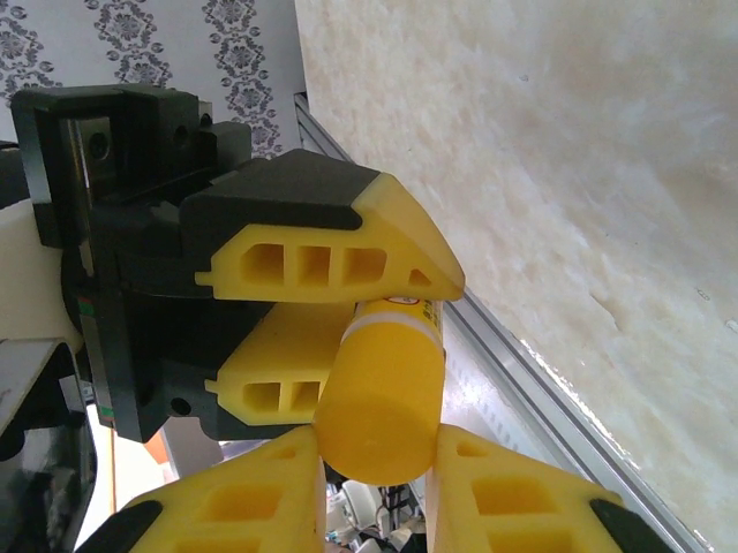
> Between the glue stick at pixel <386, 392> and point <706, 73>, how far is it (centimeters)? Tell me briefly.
Straight line: 16.6 centimeters.
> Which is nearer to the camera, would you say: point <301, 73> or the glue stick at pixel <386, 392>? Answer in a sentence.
The glue stick at pixel <386, 392> sits closer.
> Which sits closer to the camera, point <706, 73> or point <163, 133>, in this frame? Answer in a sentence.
Point <163, 133> is nearer.
